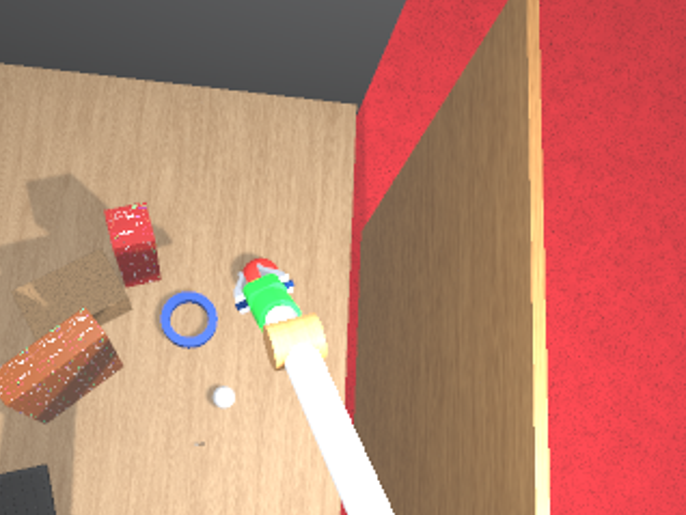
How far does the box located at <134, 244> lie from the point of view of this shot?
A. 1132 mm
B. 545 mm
A
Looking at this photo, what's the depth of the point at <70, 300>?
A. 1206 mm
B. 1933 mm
A
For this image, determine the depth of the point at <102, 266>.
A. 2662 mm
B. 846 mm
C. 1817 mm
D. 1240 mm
D
